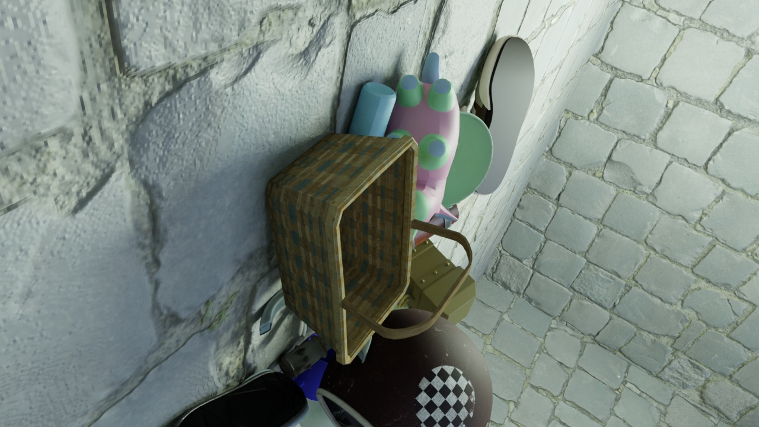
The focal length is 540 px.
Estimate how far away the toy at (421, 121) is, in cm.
70.0
